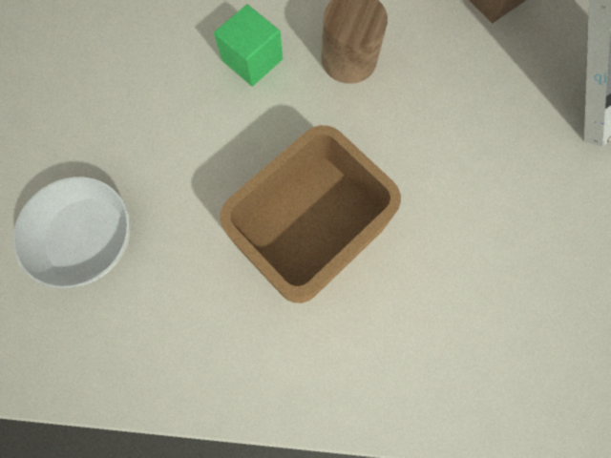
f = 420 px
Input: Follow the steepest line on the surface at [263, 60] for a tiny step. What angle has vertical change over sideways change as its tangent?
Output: approximately 90°
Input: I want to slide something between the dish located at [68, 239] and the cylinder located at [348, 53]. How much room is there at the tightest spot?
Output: approximately 7 inches
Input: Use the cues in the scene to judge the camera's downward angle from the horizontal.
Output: approximately 76°
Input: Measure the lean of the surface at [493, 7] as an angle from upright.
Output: approximately 0°
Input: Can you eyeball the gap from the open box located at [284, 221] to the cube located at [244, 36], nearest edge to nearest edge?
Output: approximately 3 inches
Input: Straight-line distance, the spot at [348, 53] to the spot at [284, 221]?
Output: approximately 5 inches
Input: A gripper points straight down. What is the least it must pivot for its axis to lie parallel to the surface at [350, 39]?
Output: approximately 89°
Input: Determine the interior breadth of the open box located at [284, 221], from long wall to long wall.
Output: approximately 3 inches
